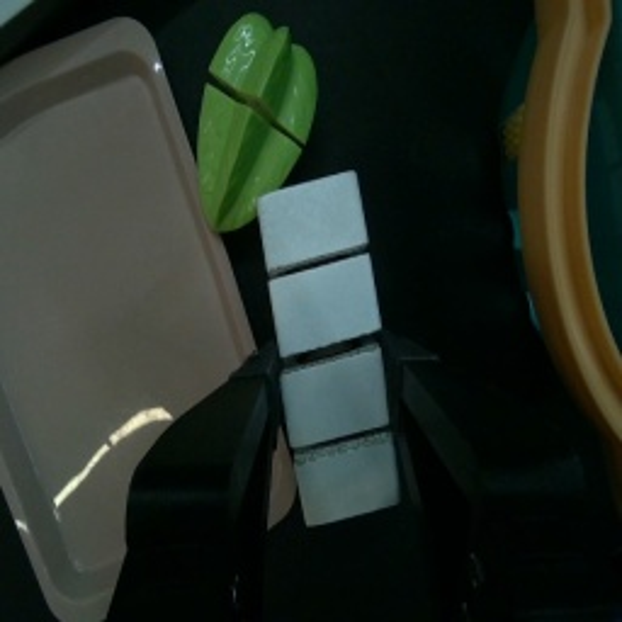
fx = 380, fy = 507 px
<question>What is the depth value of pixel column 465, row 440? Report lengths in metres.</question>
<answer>Depth: 0.079 metres.</answer>
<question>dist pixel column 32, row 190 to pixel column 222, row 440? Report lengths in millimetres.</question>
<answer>Straight line: 179 millimetres.</answer>
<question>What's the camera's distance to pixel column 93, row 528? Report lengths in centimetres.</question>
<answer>The camera is 19.3 centimetres from pixel column 93, row 528.</answer>
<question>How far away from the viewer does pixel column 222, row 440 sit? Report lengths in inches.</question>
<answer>The depth is 3.2 inches.</answer>
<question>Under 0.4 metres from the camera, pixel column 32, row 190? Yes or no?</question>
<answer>Yes.</answer>
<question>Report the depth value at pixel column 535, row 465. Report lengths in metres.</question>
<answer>Pixel column 535, row 465 sits about 0.072 metres away.</answer>
